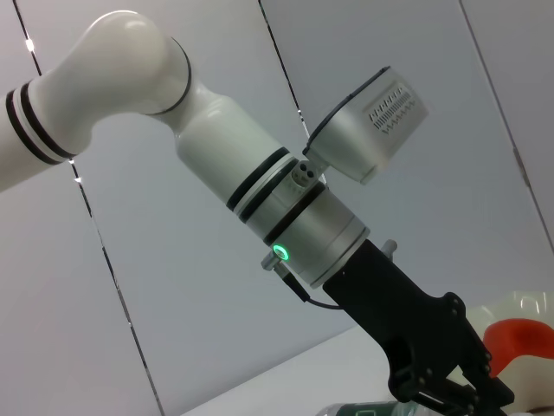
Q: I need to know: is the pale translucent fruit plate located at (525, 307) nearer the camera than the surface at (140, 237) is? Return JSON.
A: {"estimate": true}
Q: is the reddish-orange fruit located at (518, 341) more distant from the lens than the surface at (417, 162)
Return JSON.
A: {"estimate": false}
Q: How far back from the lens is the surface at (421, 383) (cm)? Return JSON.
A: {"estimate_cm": 33.3}
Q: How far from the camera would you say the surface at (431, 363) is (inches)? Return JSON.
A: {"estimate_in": 13.4}
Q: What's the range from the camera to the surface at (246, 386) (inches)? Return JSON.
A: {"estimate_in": 32.6}
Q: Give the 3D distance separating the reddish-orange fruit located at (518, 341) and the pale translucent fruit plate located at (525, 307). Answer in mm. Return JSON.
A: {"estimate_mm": 134}
